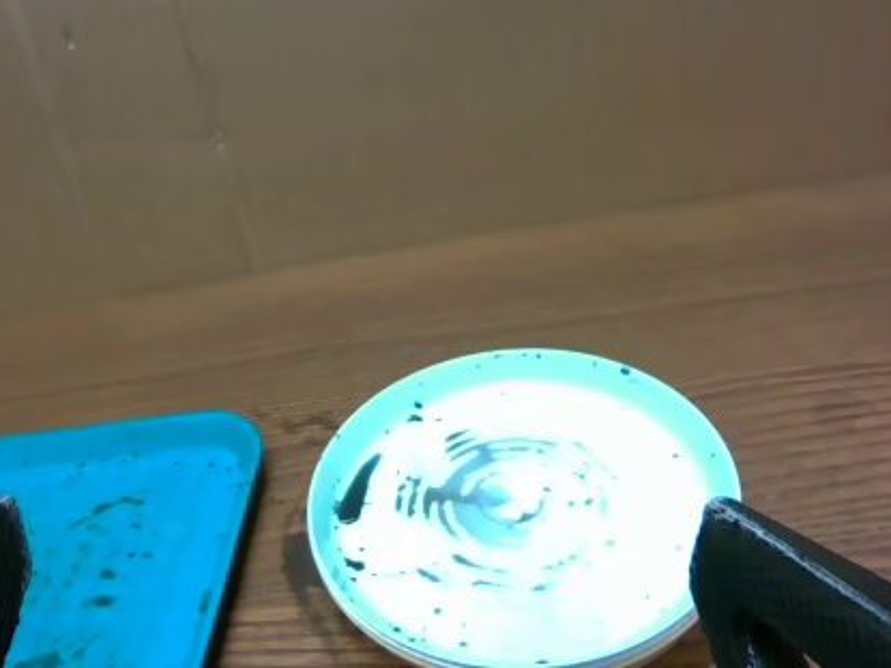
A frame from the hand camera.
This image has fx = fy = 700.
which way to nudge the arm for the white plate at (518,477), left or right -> In this image, the white plate sits on the gripper's right.
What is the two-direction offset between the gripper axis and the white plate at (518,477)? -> The in-plane displacement from the gripper axis to the white plate at (518,477) amounts to 77 mm to the right and 157 mm down.
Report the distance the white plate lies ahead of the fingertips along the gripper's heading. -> Moving straight along its axis, the tool tip reaches the level of the white plate after 197 mm.
